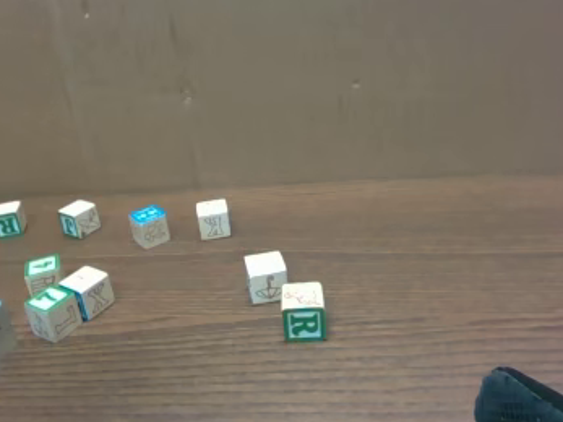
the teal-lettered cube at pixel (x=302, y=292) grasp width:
1.2 inches.
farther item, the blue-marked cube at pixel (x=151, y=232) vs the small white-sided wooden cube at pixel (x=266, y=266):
The blue-marked cube.
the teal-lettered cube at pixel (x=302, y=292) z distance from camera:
15.0 inches.
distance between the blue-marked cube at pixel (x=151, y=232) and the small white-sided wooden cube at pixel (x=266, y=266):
6.3 inches.
